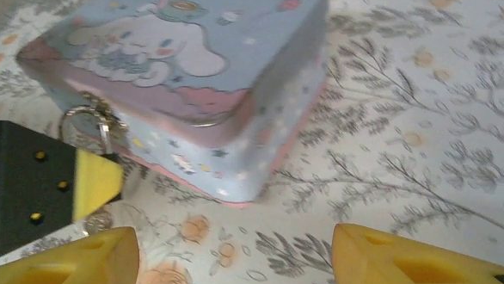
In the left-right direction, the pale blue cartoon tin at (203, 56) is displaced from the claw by 1.5 centimeters to the left.
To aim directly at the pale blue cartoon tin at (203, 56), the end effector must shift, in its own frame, up.
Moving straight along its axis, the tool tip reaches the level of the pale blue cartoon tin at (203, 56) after 10.2 centimeters.
